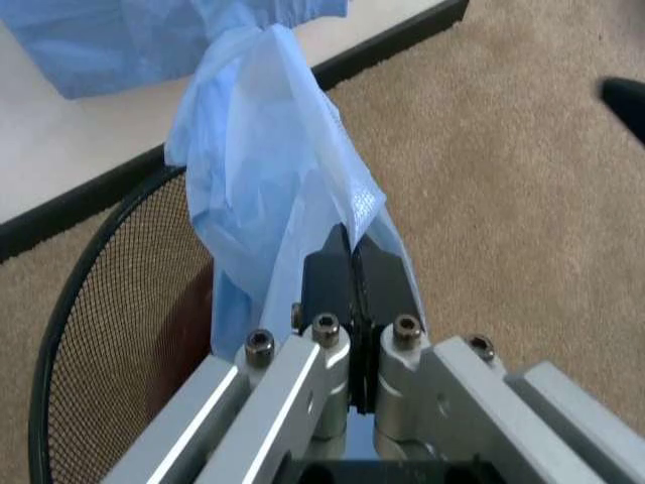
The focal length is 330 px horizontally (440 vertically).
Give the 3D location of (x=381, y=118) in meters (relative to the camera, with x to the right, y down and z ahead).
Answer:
(0.109, -0.167, 0.583)

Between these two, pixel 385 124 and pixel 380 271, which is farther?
pixel 385 124

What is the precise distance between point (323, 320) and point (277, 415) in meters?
0.031

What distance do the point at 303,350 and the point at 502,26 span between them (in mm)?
778

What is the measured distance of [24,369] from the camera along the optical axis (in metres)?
0.425

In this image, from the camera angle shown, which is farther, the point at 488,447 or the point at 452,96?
the point at 452,96

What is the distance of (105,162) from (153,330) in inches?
7.29

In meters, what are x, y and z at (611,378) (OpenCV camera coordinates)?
(0.408, 0.142, 0.457)

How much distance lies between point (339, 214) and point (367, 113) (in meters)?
0.476

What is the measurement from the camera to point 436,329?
467 millimetres

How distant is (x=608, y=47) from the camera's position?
0.654m

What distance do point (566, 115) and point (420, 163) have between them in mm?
295

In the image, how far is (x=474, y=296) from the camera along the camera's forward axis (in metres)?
0.485

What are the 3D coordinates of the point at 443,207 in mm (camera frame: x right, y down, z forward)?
(202, -45, 536)

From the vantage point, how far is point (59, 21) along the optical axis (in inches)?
11.63

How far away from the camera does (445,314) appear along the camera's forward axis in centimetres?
47.5

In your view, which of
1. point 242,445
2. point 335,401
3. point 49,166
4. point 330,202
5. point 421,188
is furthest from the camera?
point 421,188

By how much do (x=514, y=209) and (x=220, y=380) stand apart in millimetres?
579

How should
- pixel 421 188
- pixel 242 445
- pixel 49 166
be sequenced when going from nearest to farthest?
pixel 242 445 → pixel 49 166 → pixel 421 188

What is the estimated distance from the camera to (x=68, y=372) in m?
0.428

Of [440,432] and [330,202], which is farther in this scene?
[330,202]

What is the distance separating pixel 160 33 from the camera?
0.323 m

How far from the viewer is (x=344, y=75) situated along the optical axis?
23.01 inches
